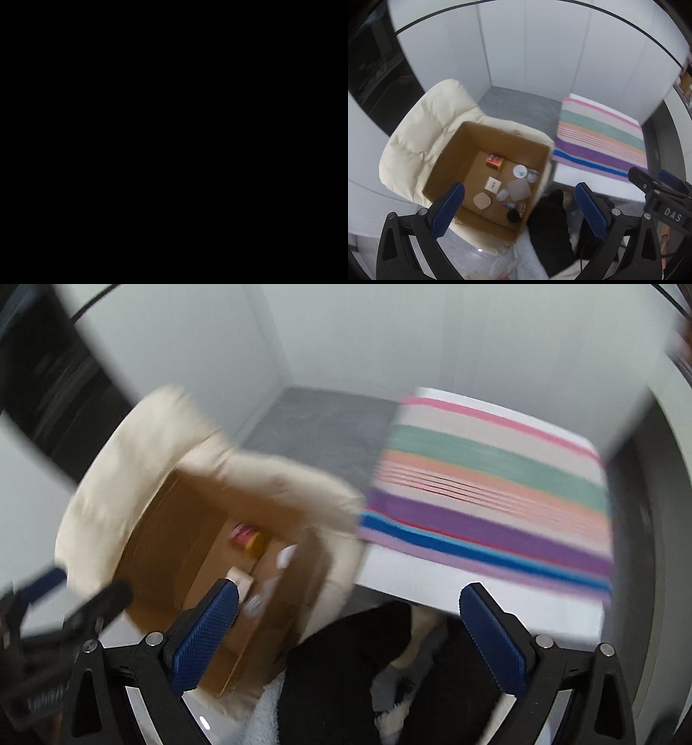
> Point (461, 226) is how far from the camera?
Around 34.9 cm
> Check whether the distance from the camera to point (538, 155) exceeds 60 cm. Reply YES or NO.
NO
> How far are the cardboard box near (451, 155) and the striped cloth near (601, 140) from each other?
Around 65.8 cm
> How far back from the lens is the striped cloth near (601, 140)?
Around 55.8 cm
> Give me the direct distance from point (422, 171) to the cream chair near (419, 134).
Around 14.5 cm
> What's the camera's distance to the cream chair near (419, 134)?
Around 38.8 cm
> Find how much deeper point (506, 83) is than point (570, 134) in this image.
Around 76.3 cm
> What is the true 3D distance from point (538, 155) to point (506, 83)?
Around 119.0 cm
